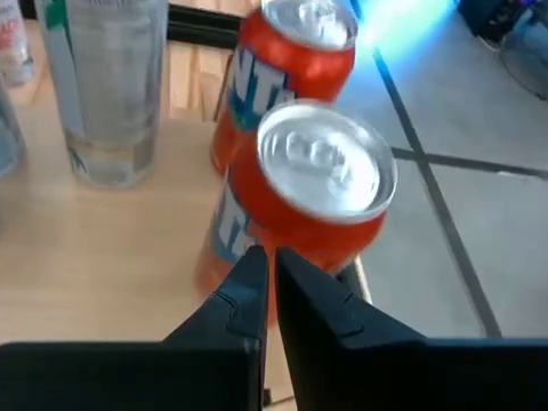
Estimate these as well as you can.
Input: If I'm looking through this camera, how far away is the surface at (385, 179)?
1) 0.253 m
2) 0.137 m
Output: 2
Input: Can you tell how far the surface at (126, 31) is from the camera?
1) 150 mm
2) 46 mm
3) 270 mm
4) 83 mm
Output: 1
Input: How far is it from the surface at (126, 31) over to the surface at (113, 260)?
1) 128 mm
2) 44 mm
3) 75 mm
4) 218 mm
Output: 1
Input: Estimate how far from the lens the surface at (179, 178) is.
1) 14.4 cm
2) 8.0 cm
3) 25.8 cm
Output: 3
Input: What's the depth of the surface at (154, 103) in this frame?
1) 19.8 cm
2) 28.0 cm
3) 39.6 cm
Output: 1
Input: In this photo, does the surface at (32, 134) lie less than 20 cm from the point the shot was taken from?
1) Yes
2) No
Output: 2
